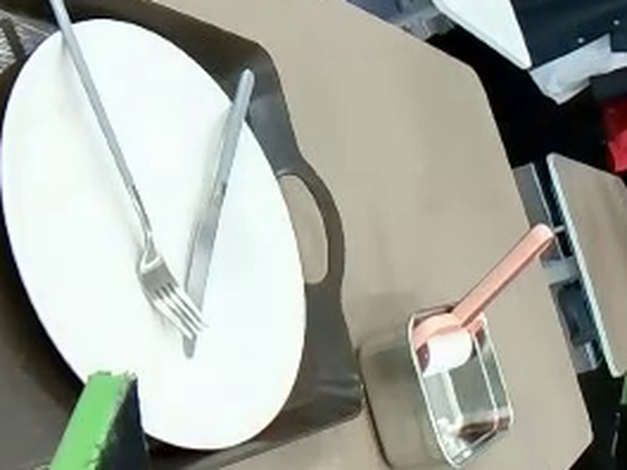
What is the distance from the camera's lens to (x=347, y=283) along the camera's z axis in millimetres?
705

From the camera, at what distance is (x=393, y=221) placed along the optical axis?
2.713 ft

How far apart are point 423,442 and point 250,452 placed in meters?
0.181

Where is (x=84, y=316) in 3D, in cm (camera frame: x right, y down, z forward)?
(-11.5, 4.2, 42.4)

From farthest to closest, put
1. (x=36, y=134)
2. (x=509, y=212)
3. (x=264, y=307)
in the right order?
(x=509, y=212) → (x=264, y=307) → (x=36, y=134)

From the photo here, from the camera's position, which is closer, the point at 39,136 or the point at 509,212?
the point at 39,136

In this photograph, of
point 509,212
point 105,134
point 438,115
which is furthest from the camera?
point 509,212

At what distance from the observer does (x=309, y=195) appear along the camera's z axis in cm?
69.9

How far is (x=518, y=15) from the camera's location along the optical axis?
201.7 cm

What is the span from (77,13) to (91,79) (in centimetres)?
5.2

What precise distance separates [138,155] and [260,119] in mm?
141

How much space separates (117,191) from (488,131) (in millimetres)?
847

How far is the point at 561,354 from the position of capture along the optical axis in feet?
3.897

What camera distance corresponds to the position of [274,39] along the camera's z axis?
72.7 centimetres

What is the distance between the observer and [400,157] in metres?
0.899

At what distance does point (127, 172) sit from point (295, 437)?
19.9cm

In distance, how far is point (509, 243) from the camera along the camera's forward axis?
114.1cm

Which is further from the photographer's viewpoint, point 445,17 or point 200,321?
point 445,17

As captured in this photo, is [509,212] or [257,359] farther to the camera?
[509,212]

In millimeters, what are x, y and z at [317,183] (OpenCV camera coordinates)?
(3, -39, 657)

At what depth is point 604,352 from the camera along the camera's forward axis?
2007 mm

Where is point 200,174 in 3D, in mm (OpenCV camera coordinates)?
(-72, -38, 546)

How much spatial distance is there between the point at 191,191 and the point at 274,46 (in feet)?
0.778
